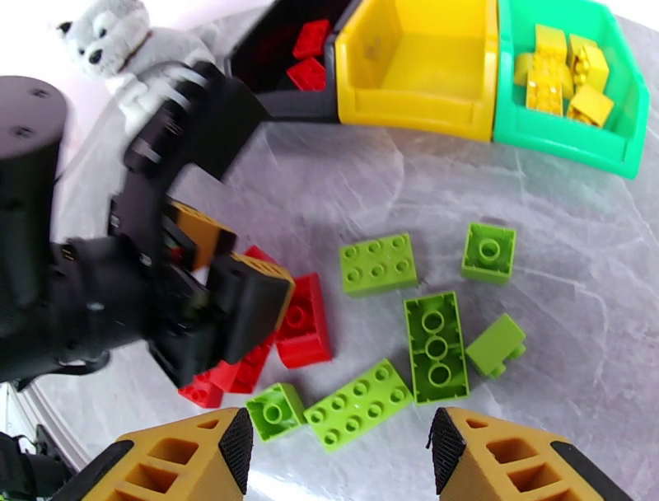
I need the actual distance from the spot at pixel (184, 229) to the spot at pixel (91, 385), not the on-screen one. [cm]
25.9 centimetres.
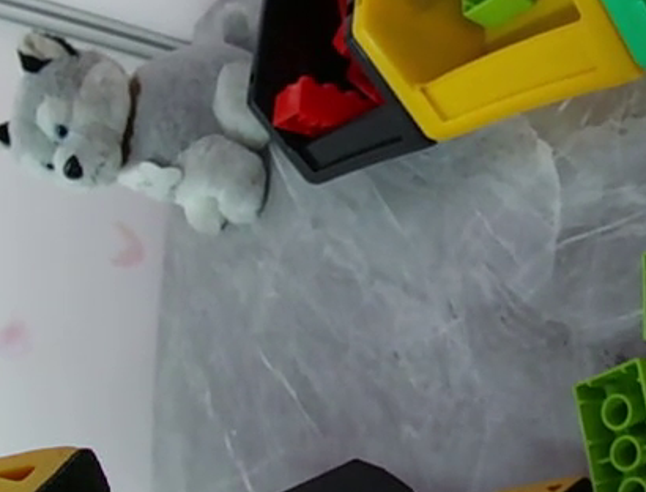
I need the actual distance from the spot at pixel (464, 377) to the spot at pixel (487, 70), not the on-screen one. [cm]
14.7 centimetres.
